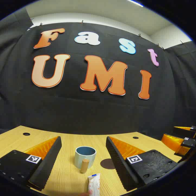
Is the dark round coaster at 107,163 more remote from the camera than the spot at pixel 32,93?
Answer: no
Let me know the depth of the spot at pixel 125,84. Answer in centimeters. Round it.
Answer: The camera is 72 cm from the spot at pixel 125,84.
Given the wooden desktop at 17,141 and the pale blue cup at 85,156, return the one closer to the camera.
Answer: the pale blue cup
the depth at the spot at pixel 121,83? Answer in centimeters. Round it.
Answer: About 71 cm.
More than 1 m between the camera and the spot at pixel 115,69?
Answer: no
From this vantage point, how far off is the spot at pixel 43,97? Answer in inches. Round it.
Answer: That's 24 in.
